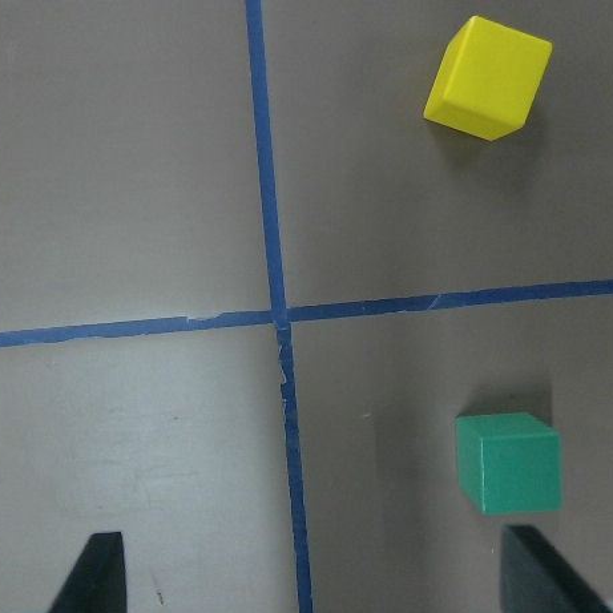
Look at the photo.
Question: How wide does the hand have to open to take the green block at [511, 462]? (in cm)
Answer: ~6.5 cm

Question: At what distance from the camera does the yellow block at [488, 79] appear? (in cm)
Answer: ~34.6 cm

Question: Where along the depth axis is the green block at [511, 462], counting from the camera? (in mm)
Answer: ~371 mm

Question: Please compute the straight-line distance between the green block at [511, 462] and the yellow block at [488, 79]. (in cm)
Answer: ~22.3 cm

